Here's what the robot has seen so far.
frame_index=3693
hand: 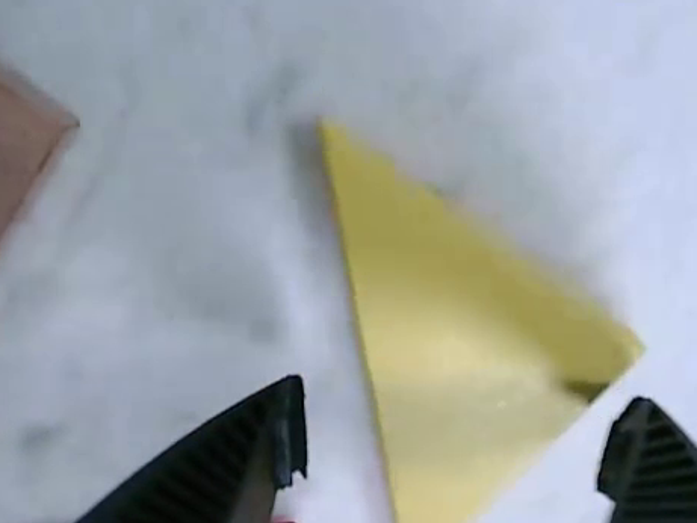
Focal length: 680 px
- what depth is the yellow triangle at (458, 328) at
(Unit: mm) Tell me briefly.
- Approximately 127 millimeters.
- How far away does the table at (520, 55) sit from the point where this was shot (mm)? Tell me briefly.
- Depth: 111 millimeters.
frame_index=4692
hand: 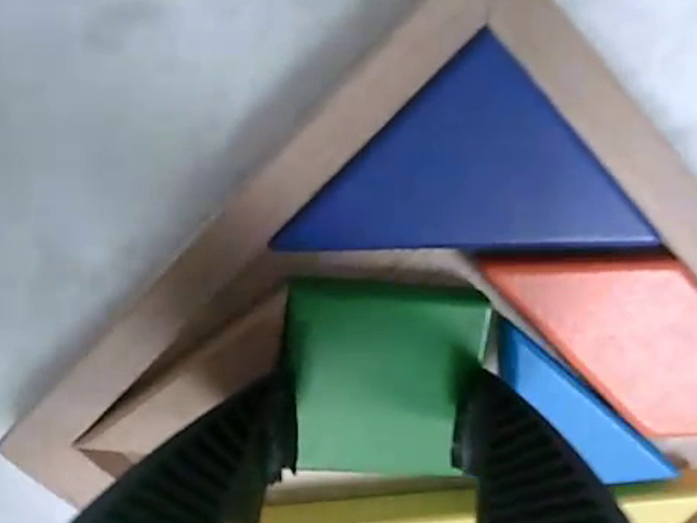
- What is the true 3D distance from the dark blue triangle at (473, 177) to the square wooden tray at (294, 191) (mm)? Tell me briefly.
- Around 32 millimeters.
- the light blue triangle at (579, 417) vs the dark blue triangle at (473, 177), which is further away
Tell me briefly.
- The light blue triangle is more distant.
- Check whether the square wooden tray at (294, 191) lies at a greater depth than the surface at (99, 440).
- no
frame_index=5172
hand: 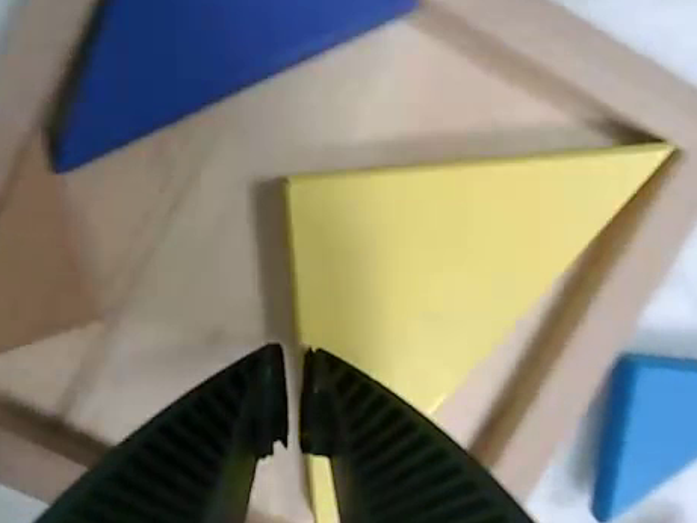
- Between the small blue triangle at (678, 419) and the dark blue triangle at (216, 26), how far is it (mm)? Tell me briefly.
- roughly 110 millimeters
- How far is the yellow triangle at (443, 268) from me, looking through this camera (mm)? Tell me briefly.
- The depth is 126 millimeters.
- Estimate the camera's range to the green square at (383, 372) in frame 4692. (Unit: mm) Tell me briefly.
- I'd say 138 millimeters.
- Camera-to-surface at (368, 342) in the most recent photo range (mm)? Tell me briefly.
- I'd estimate 127 millimeters.
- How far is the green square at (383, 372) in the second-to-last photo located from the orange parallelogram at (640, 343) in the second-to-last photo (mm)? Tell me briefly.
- It comes to 53 millimeters.
